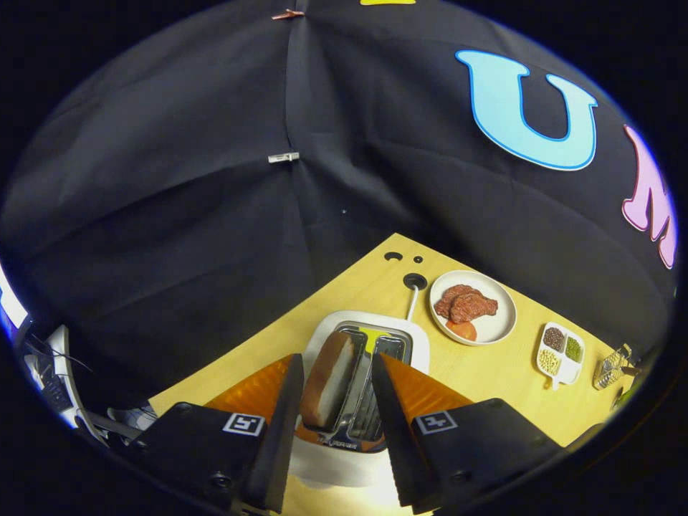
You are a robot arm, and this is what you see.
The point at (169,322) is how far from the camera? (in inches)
Around 22.1 in.

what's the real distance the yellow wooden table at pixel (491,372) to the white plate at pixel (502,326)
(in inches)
Around 4.7 in.

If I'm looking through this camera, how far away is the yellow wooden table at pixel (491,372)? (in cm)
Around 30.8 cm.

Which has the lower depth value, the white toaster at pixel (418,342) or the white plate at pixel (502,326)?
The white toaster.

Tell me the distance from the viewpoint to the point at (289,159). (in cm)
Around 70.5 cm.

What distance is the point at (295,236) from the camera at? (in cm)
Around 85.5 cm.

